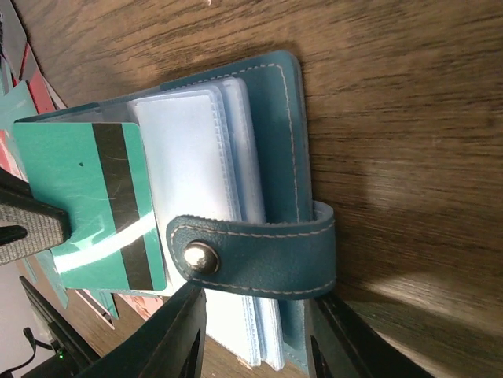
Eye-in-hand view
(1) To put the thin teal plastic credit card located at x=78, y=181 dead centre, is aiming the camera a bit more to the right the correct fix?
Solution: No.
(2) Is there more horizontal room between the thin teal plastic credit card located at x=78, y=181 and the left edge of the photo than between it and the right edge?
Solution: No.
